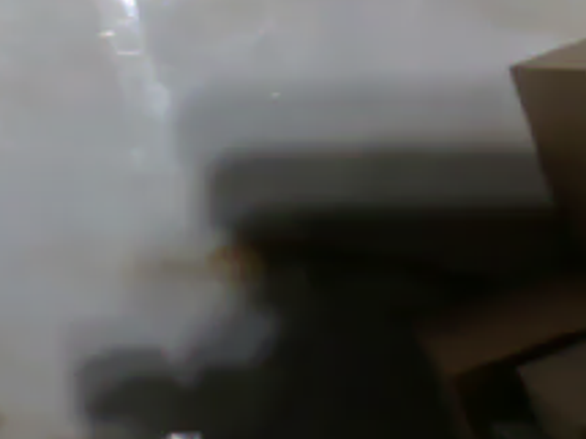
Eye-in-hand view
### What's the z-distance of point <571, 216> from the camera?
about 34.9 centimetres

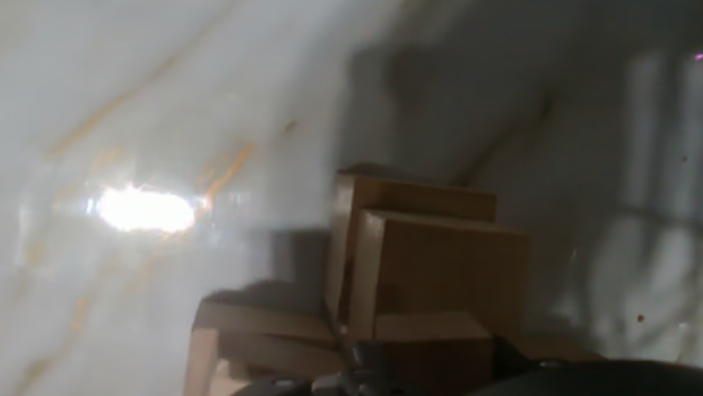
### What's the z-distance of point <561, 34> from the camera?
about 35.4 centimetres

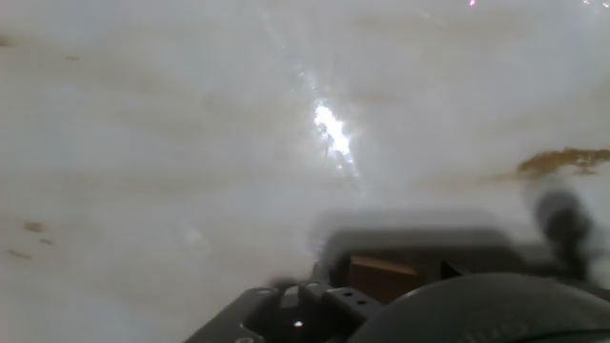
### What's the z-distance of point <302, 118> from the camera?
about 23.0 centimetres

